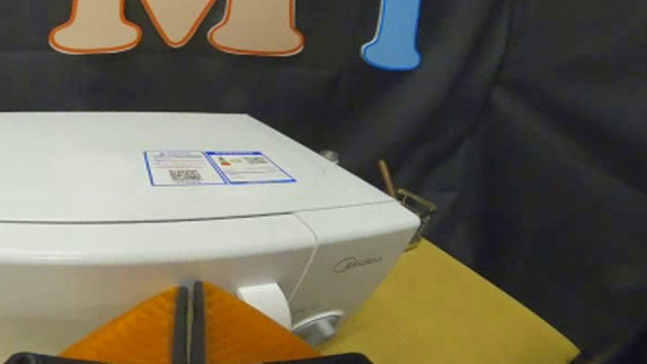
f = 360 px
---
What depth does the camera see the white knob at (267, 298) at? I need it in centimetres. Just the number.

15.2

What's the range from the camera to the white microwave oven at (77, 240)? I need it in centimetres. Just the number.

10.7

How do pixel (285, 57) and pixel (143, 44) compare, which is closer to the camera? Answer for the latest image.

pixel (143, 44)

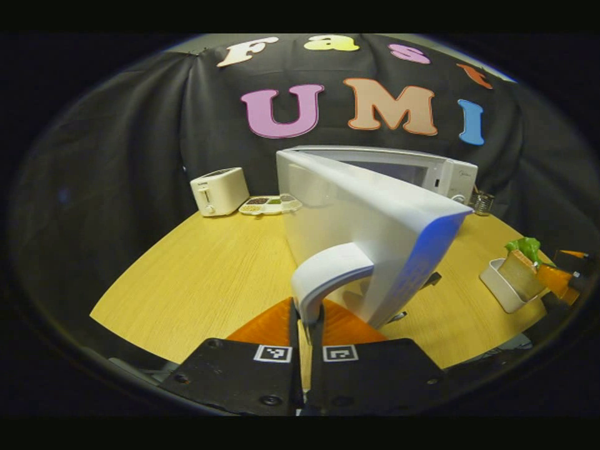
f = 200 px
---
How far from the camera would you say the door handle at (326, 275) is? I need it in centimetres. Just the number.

9.9

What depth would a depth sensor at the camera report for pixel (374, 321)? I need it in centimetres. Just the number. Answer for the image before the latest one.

40.7

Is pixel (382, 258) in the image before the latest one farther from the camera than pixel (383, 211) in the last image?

Yes

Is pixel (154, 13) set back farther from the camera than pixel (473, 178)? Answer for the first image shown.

No

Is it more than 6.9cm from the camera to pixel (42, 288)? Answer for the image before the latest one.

Yes

